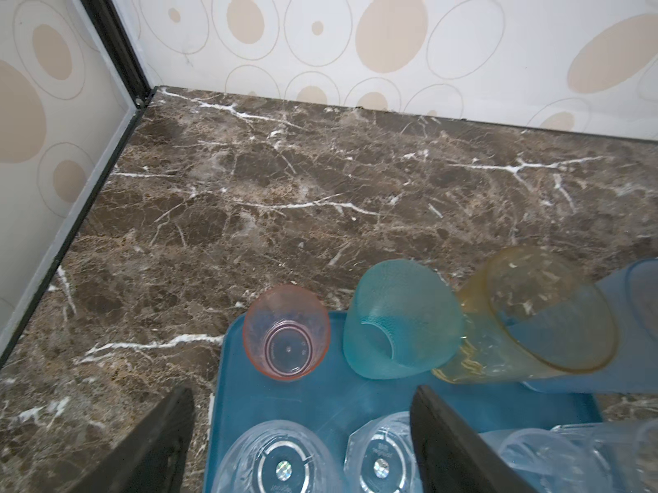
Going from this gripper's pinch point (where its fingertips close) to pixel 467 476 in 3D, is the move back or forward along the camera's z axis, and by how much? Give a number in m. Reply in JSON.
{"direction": "back", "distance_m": 0.026}

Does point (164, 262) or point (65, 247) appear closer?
point (164, 262)

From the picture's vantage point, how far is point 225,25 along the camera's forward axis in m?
0.42

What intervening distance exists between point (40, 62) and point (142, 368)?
0.39 m

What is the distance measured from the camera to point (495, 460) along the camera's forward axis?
0.07m

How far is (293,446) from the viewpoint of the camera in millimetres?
258

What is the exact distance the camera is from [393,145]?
46.4 centimetres

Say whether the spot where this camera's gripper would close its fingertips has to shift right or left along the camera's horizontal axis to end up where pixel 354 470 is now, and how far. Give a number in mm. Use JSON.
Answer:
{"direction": "right", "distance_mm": 32}

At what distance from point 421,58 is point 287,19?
221 millimetres

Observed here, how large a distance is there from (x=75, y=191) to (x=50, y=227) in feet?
0.21

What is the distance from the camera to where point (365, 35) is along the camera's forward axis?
0.44 m

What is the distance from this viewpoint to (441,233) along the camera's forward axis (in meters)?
0.40

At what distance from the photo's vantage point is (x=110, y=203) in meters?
0.35

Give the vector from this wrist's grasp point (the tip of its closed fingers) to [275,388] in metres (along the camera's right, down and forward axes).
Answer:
(-0.044, 0.085, 0.185)

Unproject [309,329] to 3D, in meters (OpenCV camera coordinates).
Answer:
(-0.023, 0.085, 0.302)

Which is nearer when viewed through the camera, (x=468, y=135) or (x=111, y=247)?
(x=111, y=247)

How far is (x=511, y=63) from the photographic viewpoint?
47.1 cm

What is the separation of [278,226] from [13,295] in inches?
13.66

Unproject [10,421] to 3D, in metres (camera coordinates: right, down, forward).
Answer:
(-0.307, 0.158, 0.235)

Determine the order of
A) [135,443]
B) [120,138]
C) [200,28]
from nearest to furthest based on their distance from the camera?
[135,443], [200,28], [120,138]

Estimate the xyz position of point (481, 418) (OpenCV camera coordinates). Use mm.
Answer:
(149, 159, 293)

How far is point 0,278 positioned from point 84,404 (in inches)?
7.69

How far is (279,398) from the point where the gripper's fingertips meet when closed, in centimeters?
20.7

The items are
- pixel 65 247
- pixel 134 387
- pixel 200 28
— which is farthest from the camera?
pixel 200 28

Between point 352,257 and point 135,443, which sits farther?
point 352,257

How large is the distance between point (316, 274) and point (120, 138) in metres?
0.43

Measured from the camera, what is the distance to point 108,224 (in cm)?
33.8
